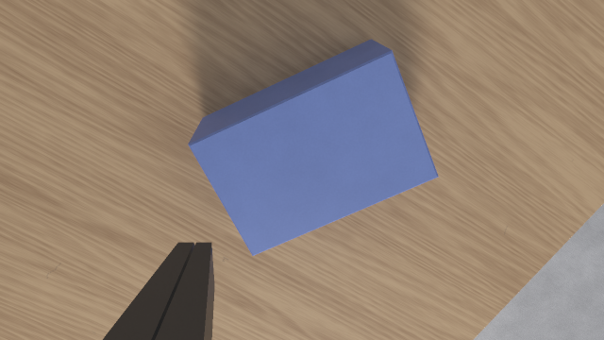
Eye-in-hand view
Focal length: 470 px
Question: Taking depth into account, what's the distance between the box @ 314,147 and pixel 416,7?
A) 0.087 m
B) 0.165 m
C) 0.313 m
D) 0.593 m
Answer: A

Question: Guess how far the box @ 314,147 is from the lens.
A) 0.111 m
B) 0.198 m
Answer: B

Question: Tell me how far into the scene pixel 114,38 sits, measured from the camera.
A) 0.437 m
B) 0.220 m
Answer: B

Question: What's the range from the camera to pixel 112,165?
A) 0.243 m
B) 0.526 m
Answer: A

Question: what's the gap in depth from pixel 110,76 to pixel 359,297
A) 0.055 m
B) 0.097 m
Answer: A

